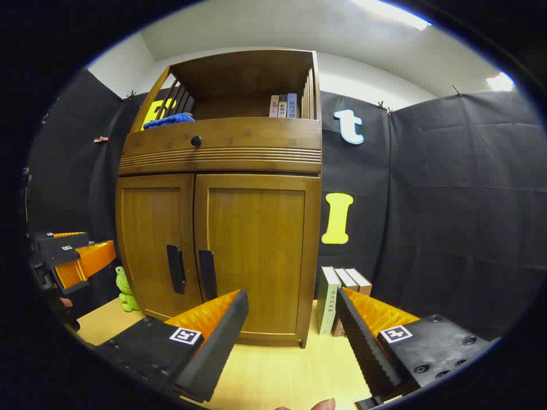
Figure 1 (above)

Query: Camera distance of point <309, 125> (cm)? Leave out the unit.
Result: 39.5
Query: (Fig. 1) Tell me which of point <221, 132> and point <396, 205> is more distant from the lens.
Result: point <396, 205>
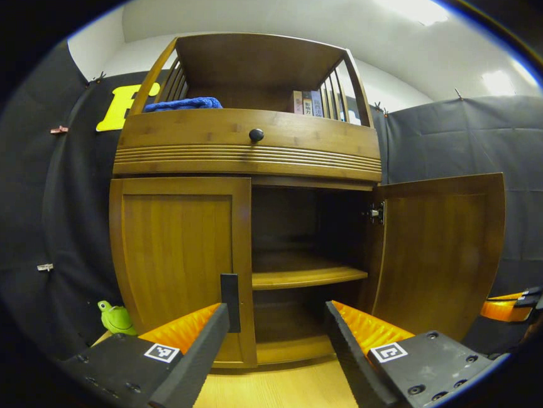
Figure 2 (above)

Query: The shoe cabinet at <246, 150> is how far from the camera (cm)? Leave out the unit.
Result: 36.0
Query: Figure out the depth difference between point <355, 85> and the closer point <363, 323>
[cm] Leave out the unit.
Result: 36.5
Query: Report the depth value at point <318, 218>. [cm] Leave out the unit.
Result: 72.5
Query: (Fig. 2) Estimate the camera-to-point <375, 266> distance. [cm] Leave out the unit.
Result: 37.3
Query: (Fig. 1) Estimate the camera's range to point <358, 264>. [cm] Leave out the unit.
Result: 100.8
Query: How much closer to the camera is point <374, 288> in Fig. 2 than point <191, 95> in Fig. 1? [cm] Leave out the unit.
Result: 36.7
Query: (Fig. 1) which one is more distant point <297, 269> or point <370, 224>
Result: point <370, 224>
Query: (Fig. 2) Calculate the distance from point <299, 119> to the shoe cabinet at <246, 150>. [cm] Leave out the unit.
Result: 13.7
